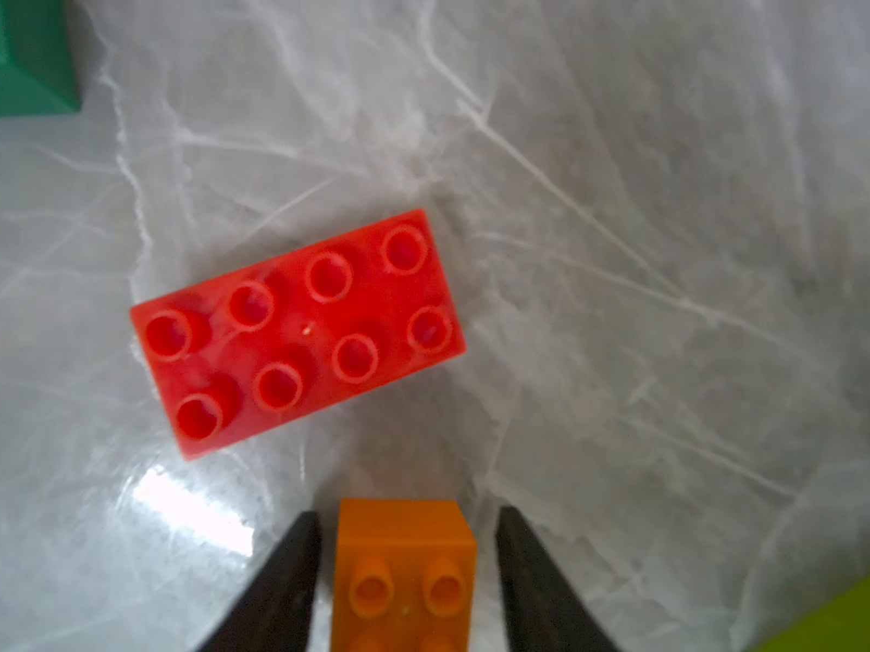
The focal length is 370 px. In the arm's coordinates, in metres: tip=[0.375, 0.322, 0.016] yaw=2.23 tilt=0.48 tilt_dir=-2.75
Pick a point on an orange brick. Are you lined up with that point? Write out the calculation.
Orange brick: at (405, 575)
Spot straight below the gripper: (401, 533)
Gap right in the picture ~ -0.001 m
Gap up in the picture ~ -0.001 m
Picture right, in the arm's axes = (cos(yaw), sin(yaw)) = (cos(2.23), sin(2.23)) = (-0.612, 0.790)
Picture up, in the arm's axes = (-sin(yaw), cos(yaw)) = (-0.790, -0.612)
Move = gap right * picture right + gap up * picture up = -0.001 * (-0.612, 0.790) + (-0.001) * (-0.790, -0.612) = (0.001, 0.000) m
Target = tip + move = (0.375, 0.322) + (0.001, 0.000) = (0.376, 0.322) m
Distance to move = sqrt(0.001**2 + 0.000**2) = 0.001 m
Lined up (within 0.02 m)? 0.001 < 0.02, so yes
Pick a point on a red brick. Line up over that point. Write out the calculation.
Red brick: at (297, 332)
Spot straight below the gripper: (401, 533)
Gap right in the picture ~ -0.024 m
Gap up in the picture ~ 0.049 m
Picture right, in the arm's axes = (cos(yaw), sin(yaw)) = (cos(2.23), sin(2.23)) = (-0.612, 0.790)
Picture up, in the arm's axes = (-sin(yaw), cos(yaw)) = (-0.790, -0.612)
Move = gap right * picture right + gap up * picture up = -0.024 * (-0.612, 0.790) + 0.049 * (-0.790, -0.612) = (-0.024, -0.049) m
Target = tip + move = (0.375, 0.322) + (-0.024, -0.049) = (0.351, 0.273) m
Distance to move = sqrt((-0.024)**2 + (-0.049)**2) = 0.055 m
Lined up to begin with (within 0.02 m)? 0.055 >= 0.02, so no
